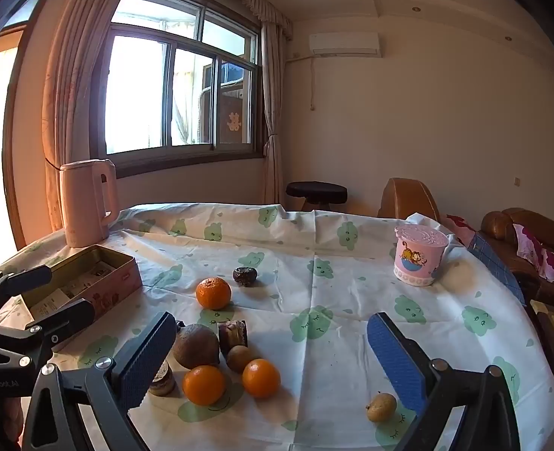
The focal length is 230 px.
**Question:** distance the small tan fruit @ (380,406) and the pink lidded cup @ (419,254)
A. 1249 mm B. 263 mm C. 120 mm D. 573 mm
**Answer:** B.

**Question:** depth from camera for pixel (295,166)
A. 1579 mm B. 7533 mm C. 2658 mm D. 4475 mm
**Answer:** C.

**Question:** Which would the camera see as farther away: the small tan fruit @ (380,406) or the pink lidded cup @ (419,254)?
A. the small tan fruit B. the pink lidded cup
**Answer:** B.

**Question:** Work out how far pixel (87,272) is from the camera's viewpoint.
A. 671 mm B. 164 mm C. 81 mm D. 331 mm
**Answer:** D.

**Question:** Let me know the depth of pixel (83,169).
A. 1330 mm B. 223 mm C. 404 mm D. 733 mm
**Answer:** C.

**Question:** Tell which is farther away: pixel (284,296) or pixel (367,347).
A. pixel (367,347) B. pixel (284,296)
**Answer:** B.

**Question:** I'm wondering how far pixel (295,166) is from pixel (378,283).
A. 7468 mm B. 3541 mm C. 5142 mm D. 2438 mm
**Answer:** D.

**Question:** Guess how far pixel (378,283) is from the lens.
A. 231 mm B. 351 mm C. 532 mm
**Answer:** B.

